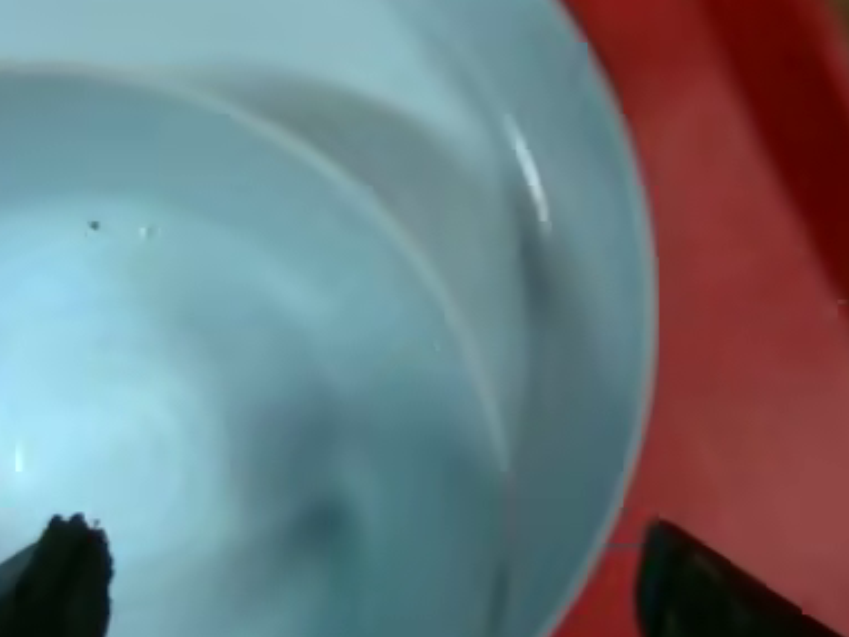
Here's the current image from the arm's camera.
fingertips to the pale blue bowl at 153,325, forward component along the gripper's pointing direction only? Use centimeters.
5.2 cm
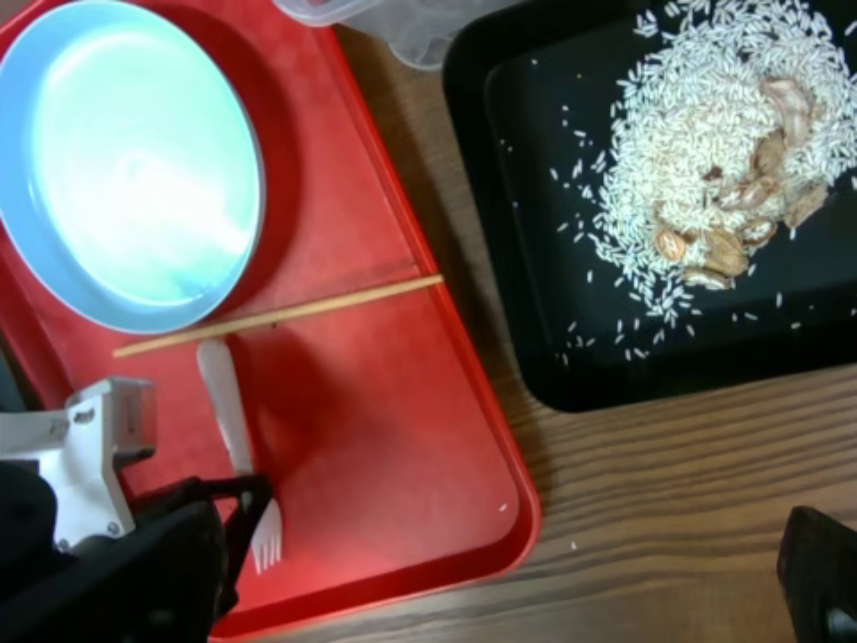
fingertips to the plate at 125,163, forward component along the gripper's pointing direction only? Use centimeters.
27.7 cm
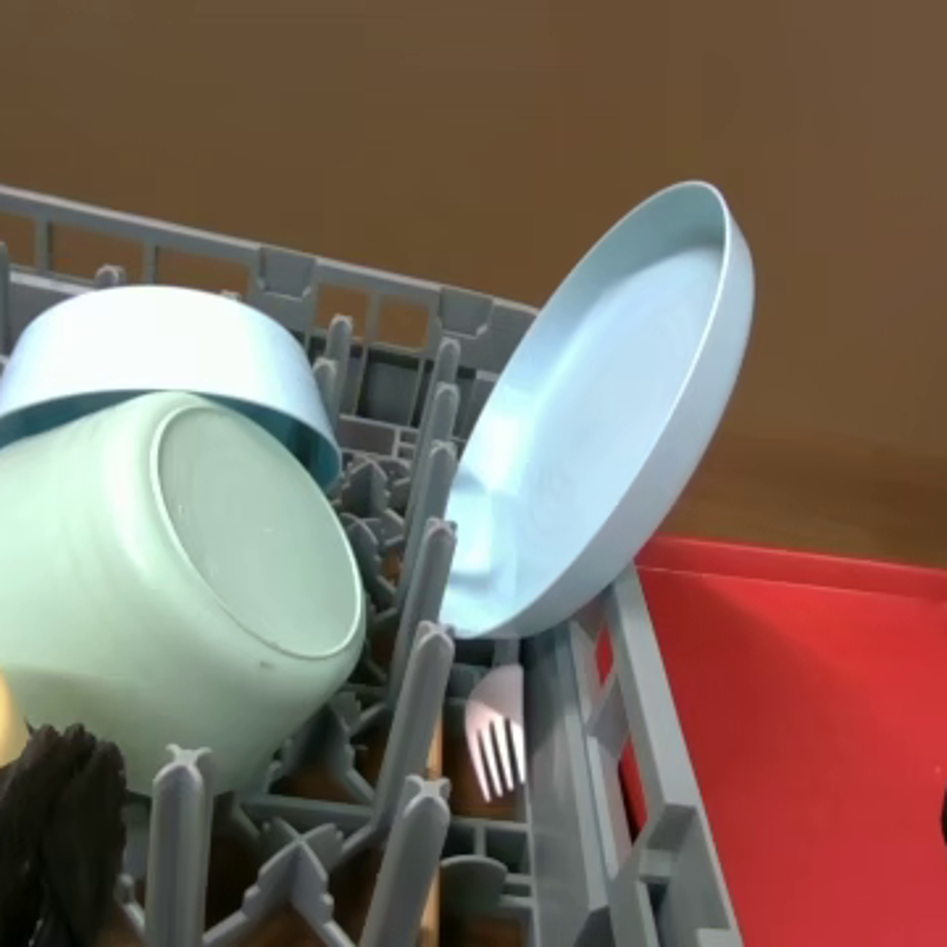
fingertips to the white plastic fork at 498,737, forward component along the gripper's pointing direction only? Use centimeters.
15.2 cm
